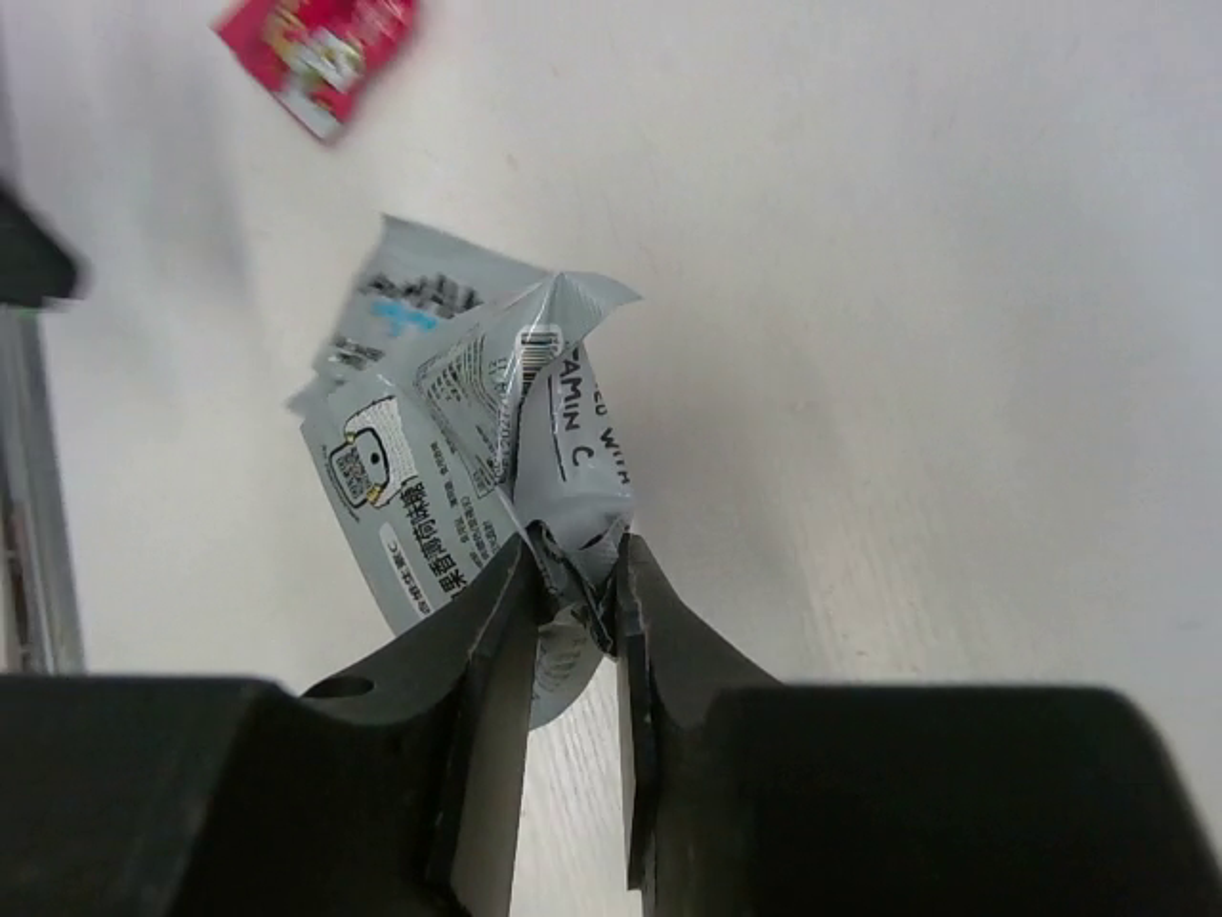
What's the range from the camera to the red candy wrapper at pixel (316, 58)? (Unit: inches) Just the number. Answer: 14.3
